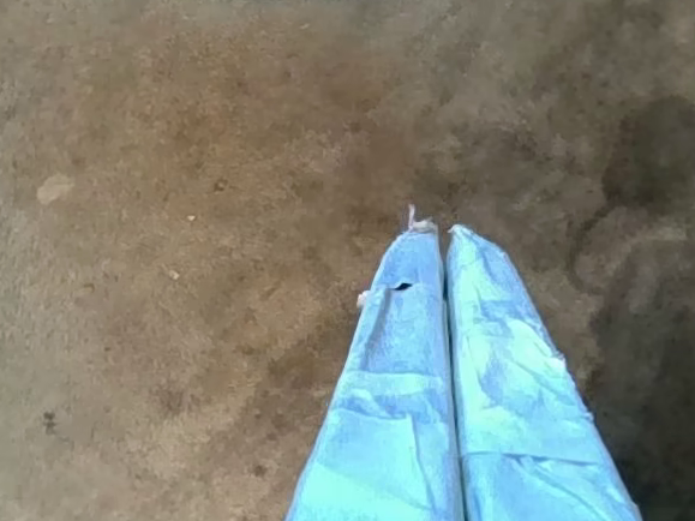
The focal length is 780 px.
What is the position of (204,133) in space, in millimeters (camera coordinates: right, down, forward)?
(-104, -92, 573)

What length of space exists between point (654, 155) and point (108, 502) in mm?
477

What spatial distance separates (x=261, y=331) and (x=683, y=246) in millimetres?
314

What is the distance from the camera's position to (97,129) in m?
0.58

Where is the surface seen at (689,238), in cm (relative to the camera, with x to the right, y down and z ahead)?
(24.8, -1.6, 55.5)

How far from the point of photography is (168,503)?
57.4cm

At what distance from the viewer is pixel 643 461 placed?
1.831 ft

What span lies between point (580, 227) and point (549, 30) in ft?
0.47

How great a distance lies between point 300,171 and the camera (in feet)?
1.87

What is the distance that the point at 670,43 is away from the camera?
21.84 inches

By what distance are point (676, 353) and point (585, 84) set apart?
8.13 inches

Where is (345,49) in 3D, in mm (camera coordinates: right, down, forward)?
(-1, -152, 568)

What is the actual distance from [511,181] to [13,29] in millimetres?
382

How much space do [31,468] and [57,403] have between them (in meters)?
0.05

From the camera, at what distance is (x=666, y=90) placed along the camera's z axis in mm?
555

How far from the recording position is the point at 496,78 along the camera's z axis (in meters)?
0.56

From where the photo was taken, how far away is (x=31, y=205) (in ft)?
1.90

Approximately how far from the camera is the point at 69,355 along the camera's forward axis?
578 millimetres
